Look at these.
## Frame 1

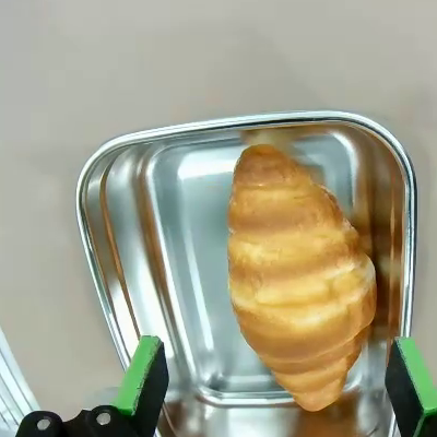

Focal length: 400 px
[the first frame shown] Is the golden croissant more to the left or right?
right
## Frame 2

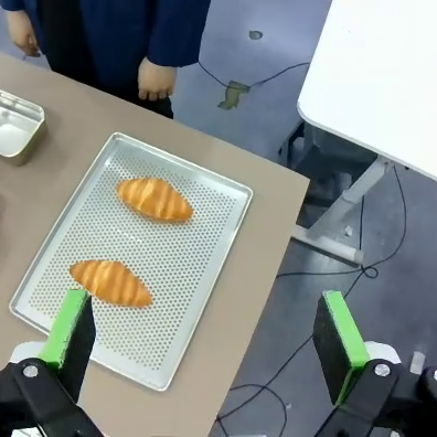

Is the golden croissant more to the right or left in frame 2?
left
